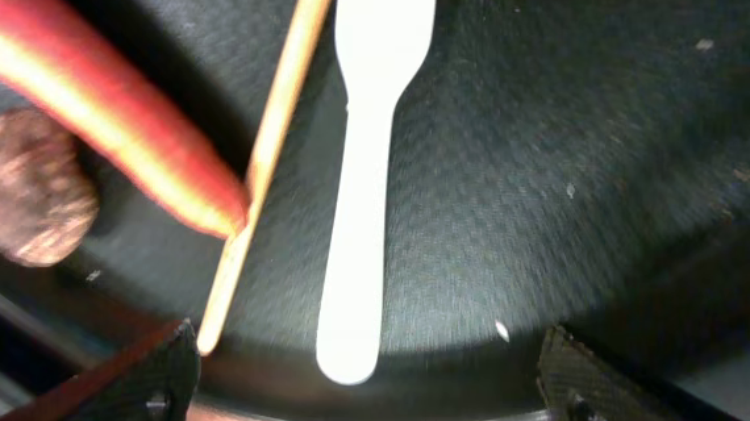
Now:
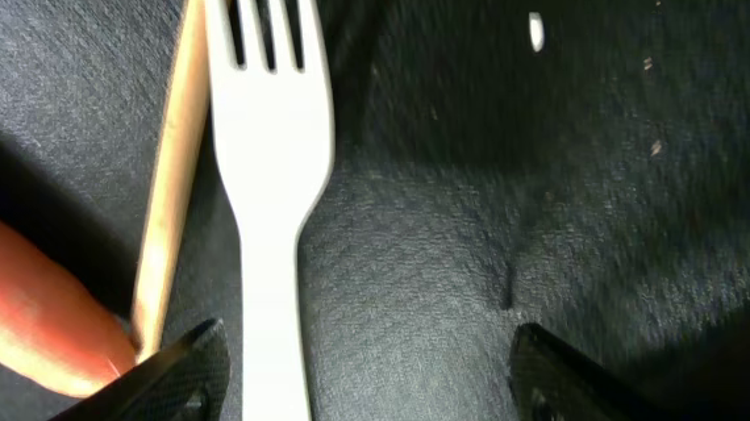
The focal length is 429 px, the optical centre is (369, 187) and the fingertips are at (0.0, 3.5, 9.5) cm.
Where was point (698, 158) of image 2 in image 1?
[740, 55]
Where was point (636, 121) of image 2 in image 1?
[690, 19]
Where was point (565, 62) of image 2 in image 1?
out of view
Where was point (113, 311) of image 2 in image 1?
[233, 168]
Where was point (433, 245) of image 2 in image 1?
[503, 126]
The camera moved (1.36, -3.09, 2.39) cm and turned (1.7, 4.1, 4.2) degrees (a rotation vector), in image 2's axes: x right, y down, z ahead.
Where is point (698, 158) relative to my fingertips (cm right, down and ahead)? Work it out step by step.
Match in image 1: (740, 55)
Lens distortion: small
Without the rotation = (740, 55) rotated by (-1.7, -4.1, -4.2) degrees = (677, 52)
Shift in y = 52 − 158 = -106 px
Pixels from centre = 52 − 187 = -135 px
Depth = (focal length × move down − pixels from centre × move ahead) ÷ shift = (429 × (-3.09) − (-135) × 2.39) ÷ (-106) = (-1325.61 − (-322.65)) ÷ (-106) = -1002.96 ÷ (-106) = 9.5 cm
Right of the camera = (x − centre x) × depth ÷ focal length = (698 − 369) × 9.5 ÷ 429 = 7.3 cm
Down from the camera = (y − centre y) × depth ÷ focal length = (158 − 187) × 9.5 ÷ 429 = -0.6 cm
From the fingertips = (right, down, depth) − fingertips = (7.3, -0.6, 9.5) − (0.0, 3.5, 9.5) = (7.3, -4.1, 0.0) cm
Between the fingers? no
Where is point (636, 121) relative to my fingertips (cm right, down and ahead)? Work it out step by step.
Match in image 1: (690, 19)
Lens distortion: small
Without the rotation = (690, 19) rotated by (-1.7, -4.1, -4.2) degrees = (630, 21)
Shift in y = 21 − 121 = -100 px
Pixels from centre = 21 − 187 = -166 px
Depth = (focal length × move down − pixels from centre × move ahead) ÷ shift = (429 × (-3.09) − (-166) × 2.39) ÷ (-100) = (-1325.61 − (-396.74)) ÷ (-100) = -928.87 ÷ (-100) = 9.3 cm
Right of the camera = (x − centre x) × depth ÷ focal length = (636 − 369) × 9.3 ÷ 429 = 5.8 cm
Down from the camera = (y − centre y) × depth ÷ focal length = (121 − 187) × 9.3 ÷ 429 = -1.4 cm
From the fingertips = (right, down, depth) − fingertips = (5.8, -1.4, 9.3) − (0.0, 3.5, 9.5) = (5.8, -4.9, -0.2) cm
Between the fingers? no
